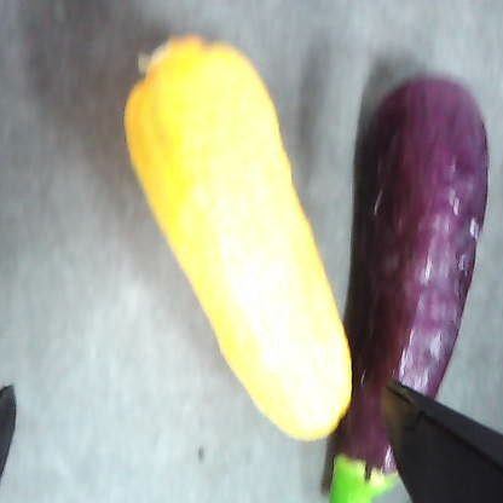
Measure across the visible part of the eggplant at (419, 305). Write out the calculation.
Actual size ≈ 4.4 cm
Edge pixels: (348, 298), (463, 310)
Apparent size = √((463 - 348)² + (310 - 298)²) = 116 px
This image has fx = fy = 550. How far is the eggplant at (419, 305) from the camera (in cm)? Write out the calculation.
Distance from the camera = focal length × actual size / apparent size = 550 × 4.4 / 116 = 20.9 cm
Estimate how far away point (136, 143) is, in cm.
15.6
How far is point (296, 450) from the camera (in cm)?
22.7
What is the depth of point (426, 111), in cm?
18.7
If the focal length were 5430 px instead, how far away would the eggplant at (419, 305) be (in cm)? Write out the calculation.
Distance from the camera = focal length × actual size / apparent size = 5430 × 4.4 / 116 = 206.0 cm
